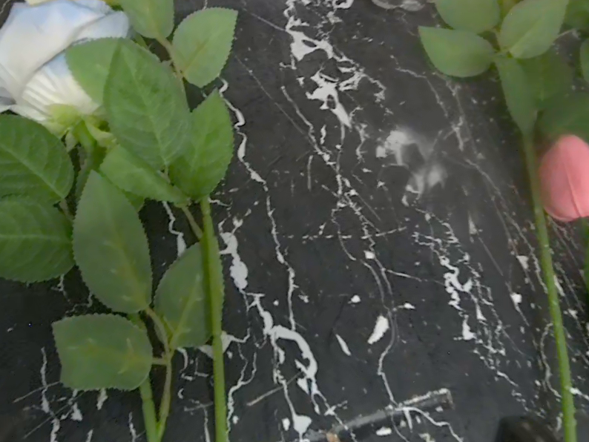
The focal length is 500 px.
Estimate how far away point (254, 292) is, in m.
0.25
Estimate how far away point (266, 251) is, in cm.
26.1
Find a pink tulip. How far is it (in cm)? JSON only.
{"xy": [577, 186], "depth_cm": 26.8}
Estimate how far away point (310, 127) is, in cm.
29.7
